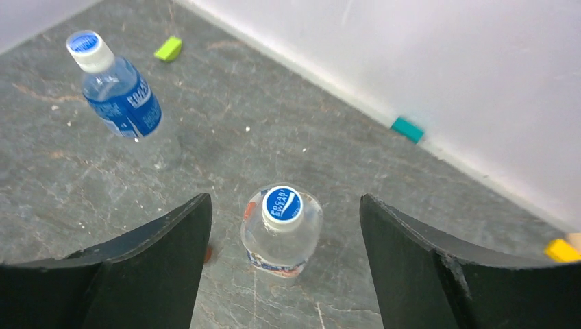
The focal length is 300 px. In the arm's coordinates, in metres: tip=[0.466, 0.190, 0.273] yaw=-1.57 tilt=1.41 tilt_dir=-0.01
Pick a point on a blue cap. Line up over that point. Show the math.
Blue cap: pixel (283, 200)
Spot straight below the gripper: (280, 247)
Gap right in the picture ≈ 0.001 m
Gap up in the picture ≈ 0.023 m
Picture right, in the arm's axes = (cos(yaw), sin(yaw)) = (cos(-1.57), sin(-1.57)) = (0.001, -1.000)
Picture up, in the arm's axes = (-sin(yaw), cos(yaw)) = (1.000, 0.001)
Move = gap right × picture right + gap up × picture up = 0.001 × (0.001, -1.000) + 0.023 × (1.000, 0.001) = (0.023, -0.001) m
New position = tip + move = (0.466, 0.190) + (0.023, -0.001) = (0.489, 0.189) m
Length of the move = √(0.023² + (-0.001)²) = 0.023 m
Already lined up (within 0.02 m)? 0.023 ≥ 0.02, so no
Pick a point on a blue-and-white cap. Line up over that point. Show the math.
Blue-and-white cap: pixel (93, 56)
Spot straight below the gripper: (280, 247)
Gap right in the picture ≈ -0.172 m
Gap up in the picture ≈ 0.156 m
Picture right, in the arm's axes = (cos(yaw), sin(yaw)) = (cos(-1.57), sin(-1.57)) = (0.001, -1.000)
Picture up, in the arm's axes = (-sin(yaw), cos(yaw)) = (1.000, 0.001)
Move = gap right × picture right + gap up × picture up = -0.172 × (0.001, -1.000) + 0.156 × (1.000, 0.001) = (0.156, 0.172) m
New position = tip + move = (0.466, 0.190) + (0.156, 0.172) = (0.622, 0.362) m
Length of the move = √(0.156² + 0.172²) = 0.232 m
Already lined up (within 0.02 m)? 0.232 ≥ 0.02, so no
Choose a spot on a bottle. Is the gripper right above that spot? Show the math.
Bottle: pixel (122, 99)
Spot straight below the gripper: (280, 247)
Gap right in the picture ≈ -0.163 m
Gap up in the picture ≈ 0.147 m
Picture right, in the arm's axes = (cos(yaw), sin(yaw)) = (cos(-1.57), sin(-1.57)) = (0.001, -1.000)
Picture up, in the arm's axes = (-sin(yaw), cos(yaw)) = (1.000, 0.001)
Move = gap right × picture right + gap up × picture up = -0.163 × (0.001, -1.000) + 0.147 × (1.000, 0.001) = (0.147, 0.163) m
New position = tip + move = (0.466, 0.190) + (0.147, 0.163) = (0.613, 0.353) m
Length of the move = √(0.147² + 0.163²) = 0.219 m
Lined up (within 0.02 m)? 0.219 ≥ 0.02, so no
